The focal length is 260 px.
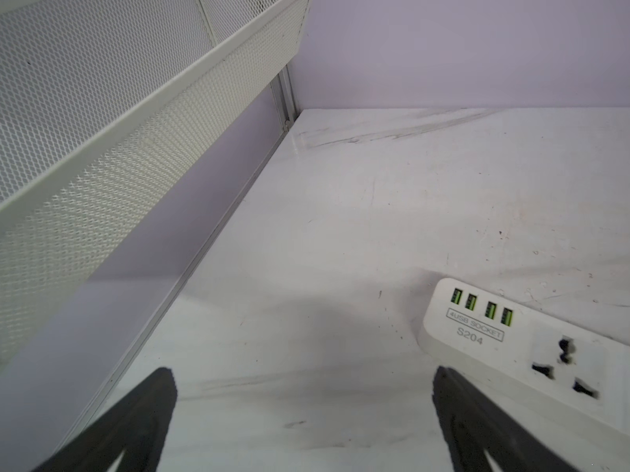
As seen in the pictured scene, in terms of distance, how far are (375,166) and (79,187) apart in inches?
12.54

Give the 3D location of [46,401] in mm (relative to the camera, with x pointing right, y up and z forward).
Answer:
(-242, -140, 234)

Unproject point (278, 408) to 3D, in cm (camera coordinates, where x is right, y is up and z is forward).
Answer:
(-2.8, -12.3, 20.3)

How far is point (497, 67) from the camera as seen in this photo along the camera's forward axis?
1.246 ft

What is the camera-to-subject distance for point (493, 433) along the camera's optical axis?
0.230 feet

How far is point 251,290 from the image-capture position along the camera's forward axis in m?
0.274

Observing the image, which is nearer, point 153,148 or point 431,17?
point 153,148

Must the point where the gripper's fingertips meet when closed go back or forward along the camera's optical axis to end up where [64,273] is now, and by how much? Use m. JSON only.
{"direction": "forward", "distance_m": 0.022}

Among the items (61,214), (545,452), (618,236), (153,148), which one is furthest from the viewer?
(618,236)

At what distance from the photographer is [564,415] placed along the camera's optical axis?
164 millimetres

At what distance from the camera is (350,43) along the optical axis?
433mm

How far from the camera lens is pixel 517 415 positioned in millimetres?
175

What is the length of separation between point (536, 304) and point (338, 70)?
0.433m

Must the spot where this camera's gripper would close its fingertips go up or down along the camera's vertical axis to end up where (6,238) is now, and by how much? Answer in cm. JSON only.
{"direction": "up", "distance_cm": 4.8}

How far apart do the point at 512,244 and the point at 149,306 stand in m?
0.388

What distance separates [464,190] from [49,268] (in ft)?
1.135

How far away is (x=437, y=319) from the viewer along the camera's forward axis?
0.650 ft

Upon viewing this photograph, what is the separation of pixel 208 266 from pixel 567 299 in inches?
13.31

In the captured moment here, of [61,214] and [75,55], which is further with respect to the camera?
[75,55]

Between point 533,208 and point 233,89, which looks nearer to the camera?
point 233,89

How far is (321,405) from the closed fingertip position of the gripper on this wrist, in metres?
0.124

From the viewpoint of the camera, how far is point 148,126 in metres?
0.125

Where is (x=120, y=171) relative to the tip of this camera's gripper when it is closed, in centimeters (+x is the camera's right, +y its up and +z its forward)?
(-9.0, 7.8, 2.6)

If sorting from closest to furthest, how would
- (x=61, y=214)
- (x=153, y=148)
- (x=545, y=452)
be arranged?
(x=545, y=452) < (x=61, y=214) < (x=153, y=148)

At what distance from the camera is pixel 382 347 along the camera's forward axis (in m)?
0.216

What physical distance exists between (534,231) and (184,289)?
0.360 m

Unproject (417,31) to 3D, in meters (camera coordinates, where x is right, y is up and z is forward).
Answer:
(0.150, 0.282, 0.387)
